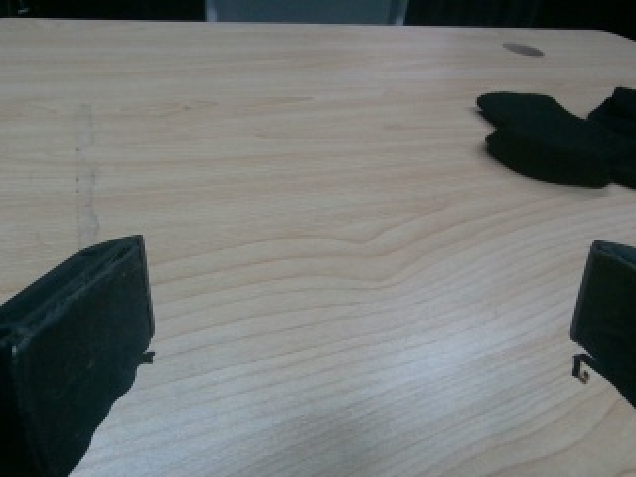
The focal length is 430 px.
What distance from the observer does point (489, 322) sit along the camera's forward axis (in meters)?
0.178

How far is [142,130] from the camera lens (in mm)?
267

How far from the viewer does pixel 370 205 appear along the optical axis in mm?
233

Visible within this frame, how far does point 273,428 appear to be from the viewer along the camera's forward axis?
0.135 meters

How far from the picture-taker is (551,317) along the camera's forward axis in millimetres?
184

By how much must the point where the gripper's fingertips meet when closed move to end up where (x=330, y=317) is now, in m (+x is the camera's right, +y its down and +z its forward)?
(-0.006, 0.024, 0.058)

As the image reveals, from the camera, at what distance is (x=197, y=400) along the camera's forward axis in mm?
139

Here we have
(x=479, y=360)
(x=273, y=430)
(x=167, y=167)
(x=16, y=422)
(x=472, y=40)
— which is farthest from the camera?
(x=472, y=40)

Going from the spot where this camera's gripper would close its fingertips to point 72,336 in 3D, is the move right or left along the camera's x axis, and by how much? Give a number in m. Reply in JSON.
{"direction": "left", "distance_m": 0.047}

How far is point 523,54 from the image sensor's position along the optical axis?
0.506m

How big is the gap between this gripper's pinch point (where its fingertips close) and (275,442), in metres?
0.063

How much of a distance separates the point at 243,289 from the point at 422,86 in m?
0.285

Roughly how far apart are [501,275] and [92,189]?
0.204 metres

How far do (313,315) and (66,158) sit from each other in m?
0.166

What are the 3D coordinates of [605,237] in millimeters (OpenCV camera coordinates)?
(159, -1, 235)

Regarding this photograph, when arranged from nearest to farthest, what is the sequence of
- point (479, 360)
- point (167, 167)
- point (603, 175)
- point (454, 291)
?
point (479, 360)
point (454, 291)
point (167, 167)
point (603, 175)

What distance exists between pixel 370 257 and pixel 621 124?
26.3 cm

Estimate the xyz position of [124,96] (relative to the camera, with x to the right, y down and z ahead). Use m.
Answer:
(-0.134, -0.099, 0.299)

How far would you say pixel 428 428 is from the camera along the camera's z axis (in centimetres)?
14.0

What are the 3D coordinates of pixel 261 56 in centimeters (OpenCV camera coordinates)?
(-5.2, -16.6, 39.5)

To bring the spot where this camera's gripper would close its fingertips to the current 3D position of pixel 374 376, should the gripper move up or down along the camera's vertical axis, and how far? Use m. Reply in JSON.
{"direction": "down", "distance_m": 0.041}

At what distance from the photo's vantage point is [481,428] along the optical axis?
14.2cm

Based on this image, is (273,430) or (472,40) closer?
(273,430)

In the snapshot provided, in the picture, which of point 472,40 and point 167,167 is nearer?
point 167,167

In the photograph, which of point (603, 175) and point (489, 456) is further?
point (603, 175)

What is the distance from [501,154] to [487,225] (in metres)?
0.077

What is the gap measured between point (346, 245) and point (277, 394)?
0.272 ft
